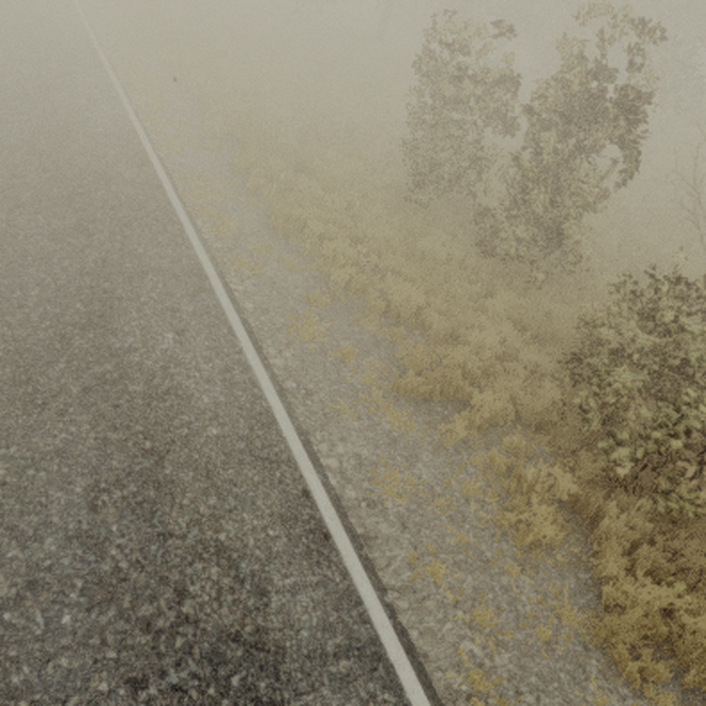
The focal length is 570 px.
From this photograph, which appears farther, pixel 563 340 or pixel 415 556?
pixel 563 340

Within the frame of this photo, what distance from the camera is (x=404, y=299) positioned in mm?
9997

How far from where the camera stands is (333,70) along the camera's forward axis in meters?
23.6

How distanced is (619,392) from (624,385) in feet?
0.43

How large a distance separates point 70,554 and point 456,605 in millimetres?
3827

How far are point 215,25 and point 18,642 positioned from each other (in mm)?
26817

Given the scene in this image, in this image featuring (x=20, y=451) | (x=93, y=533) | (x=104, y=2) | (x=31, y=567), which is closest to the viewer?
(x=31, y=567)

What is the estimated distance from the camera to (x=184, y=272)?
9502 mm

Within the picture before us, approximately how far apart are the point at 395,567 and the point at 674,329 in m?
5.12

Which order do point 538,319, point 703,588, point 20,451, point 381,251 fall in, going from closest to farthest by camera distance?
1. point 20,451
2. point 703,588
3. point 538,319
4. point 381,251

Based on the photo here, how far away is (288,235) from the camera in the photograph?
1173 centimetres

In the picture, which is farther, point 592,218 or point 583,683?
point 592,218

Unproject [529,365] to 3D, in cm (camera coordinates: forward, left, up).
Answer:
(931, -288, -22)

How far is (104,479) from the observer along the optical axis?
5.90 metres

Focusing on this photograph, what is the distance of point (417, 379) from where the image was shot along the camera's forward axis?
843 cm

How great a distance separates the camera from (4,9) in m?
19.9

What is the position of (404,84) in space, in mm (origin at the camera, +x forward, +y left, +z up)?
(24019, -2148, 11019)

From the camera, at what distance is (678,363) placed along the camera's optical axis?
24.7 ft

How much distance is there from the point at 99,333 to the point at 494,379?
5.68 m

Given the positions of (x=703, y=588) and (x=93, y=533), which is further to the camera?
(x=703, y=588)

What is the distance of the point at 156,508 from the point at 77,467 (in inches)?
38.3

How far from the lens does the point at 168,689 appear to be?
14.7 feet

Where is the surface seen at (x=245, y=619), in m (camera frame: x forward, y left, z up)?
(5.09, 0.97, -2.42)
